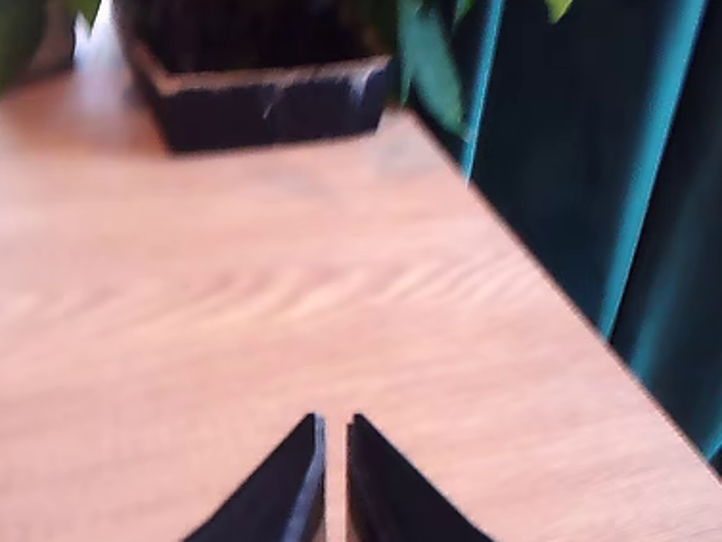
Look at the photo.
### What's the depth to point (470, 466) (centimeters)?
Around 28.9 centimeters

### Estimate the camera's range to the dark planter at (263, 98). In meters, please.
Around 0.427 meters

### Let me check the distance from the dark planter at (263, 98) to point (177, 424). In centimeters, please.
Around 19.3 centimeters

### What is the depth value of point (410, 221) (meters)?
Around 0.405 meters

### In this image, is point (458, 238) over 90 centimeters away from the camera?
No

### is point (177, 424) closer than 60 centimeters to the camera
Yes

